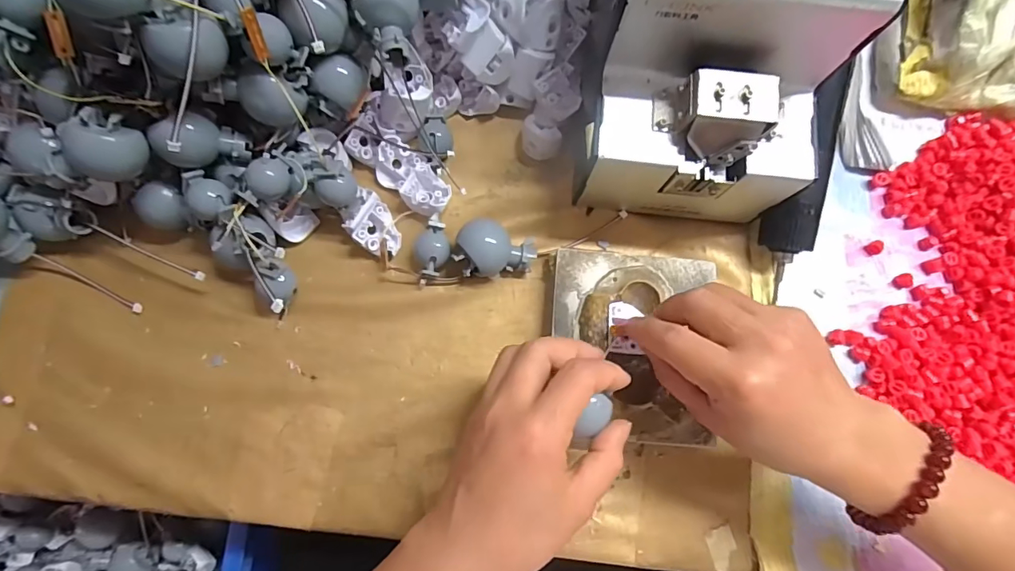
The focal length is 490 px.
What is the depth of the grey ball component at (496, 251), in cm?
32.1
